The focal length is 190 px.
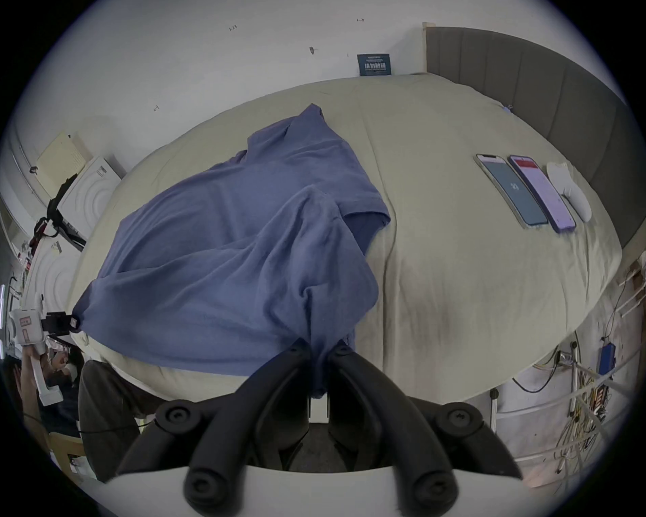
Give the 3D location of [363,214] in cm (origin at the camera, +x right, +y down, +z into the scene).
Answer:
(4.1, -4.4, 18.8)

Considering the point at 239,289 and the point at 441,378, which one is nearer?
the point at 441,378

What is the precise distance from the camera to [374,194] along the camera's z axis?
0.199 metres

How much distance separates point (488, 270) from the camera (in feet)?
0.457

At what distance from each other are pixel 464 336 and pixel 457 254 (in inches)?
2.97

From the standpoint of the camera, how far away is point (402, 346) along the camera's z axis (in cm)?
12.9

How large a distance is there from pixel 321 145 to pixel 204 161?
297 mm

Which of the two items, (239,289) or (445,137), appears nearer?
(239,289)

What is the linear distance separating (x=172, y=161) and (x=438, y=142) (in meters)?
0.748

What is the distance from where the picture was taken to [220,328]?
0.153 metres

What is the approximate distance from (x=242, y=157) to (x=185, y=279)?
0.811 feet

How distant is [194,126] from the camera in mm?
826

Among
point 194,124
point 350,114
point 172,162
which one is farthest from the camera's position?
point 194,124

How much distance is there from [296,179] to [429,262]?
18.8 cm

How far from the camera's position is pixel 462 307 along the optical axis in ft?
0.430

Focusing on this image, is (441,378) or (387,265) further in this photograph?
(387,265)

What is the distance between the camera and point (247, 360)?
13.9 cm

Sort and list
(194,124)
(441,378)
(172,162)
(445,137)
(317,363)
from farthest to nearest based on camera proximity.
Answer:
(194,124)
(172,162)
(445,137)
(441,378)
(317,363)

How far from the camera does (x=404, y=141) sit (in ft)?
0.827

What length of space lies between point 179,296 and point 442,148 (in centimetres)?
41.0

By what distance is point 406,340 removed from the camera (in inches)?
5.15

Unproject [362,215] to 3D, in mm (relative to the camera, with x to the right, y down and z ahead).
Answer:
(40, -44, 188)

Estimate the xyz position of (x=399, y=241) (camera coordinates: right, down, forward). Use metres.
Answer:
(0.072, -0.016, 0.173)
